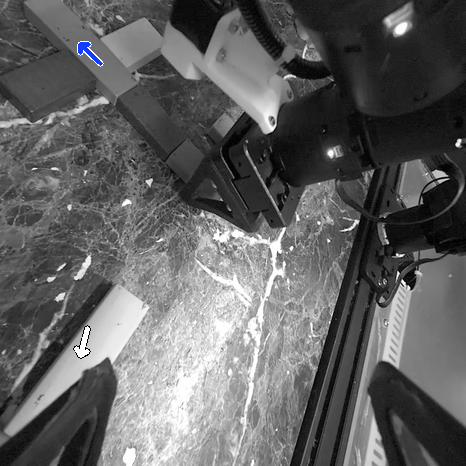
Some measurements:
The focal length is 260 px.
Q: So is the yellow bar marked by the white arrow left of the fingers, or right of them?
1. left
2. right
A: 1
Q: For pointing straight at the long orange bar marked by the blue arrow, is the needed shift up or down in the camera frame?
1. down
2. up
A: 2
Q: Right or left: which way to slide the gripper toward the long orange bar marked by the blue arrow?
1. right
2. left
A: 2
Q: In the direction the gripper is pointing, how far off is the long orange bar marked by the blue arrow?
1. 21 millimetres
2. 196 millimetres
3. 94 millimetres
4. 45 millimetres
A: 2
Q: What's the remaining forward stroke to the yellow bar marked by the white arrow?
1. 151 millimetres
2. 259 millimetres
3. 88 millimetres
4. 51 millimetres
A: 4
